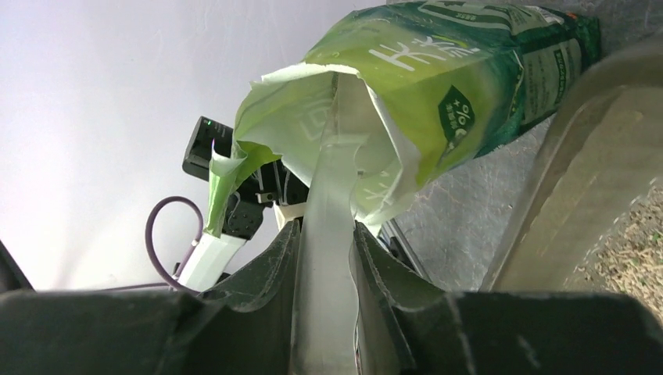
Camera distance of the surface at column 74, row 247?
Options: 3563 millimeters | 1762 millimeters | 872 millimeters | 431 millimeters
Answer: 872 millimeters
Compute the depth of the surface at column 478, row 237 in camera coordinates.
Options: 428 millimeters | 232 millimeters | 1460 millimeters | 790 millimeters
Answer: 428 millimeters
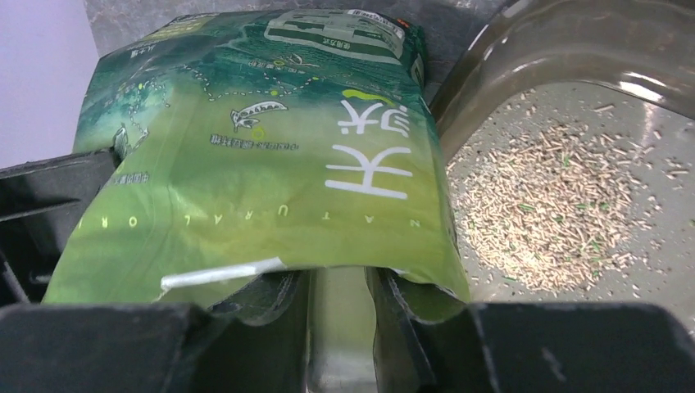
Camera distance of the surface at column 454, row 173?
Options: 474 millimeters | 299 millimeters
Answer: 299 millimeters
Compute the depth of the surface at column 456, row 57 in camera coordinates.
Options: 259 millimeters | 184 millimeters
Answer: 259 millimeters
